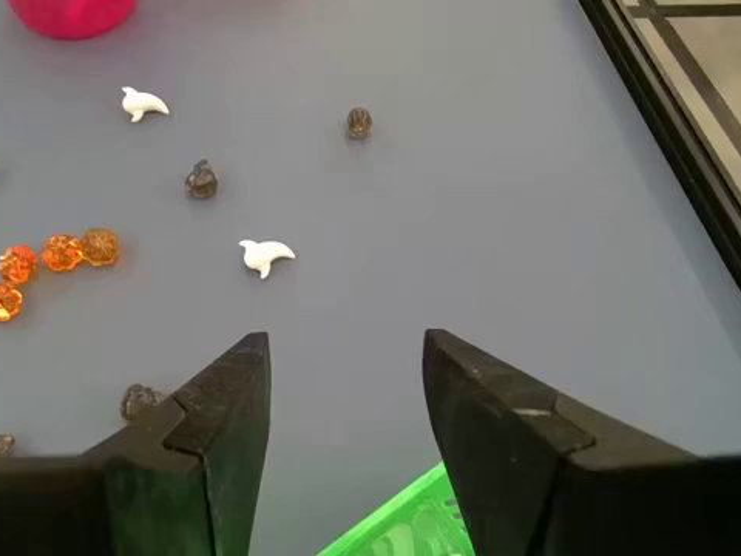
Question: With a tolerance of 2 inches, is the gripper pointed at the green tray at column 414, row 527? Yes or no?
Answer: no

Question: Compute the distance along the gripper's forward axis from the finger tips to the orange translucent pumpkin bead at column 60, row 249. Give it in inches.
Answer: about 7.6 inches

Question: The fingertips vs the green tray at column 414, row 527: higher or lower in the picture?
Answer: higher

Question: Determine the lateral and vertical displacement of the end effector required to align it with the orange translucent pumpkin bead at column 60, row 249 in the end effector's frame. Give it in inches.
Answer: left by 6.0 inches, then down by 1.3 inches

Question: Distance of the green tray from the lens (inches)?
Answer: about 9.4 inches

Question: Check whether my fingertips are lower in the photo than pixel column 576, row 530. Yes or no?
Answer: no

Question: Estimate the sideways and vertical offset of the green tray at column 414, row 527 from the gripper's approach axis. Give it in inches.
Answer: right by 1.8 inches, then down by 5.5 inches

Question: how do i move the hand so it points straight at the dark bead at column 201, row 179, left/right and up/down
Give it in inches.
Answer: left by 2.9 inches, then up by 0.0 inches

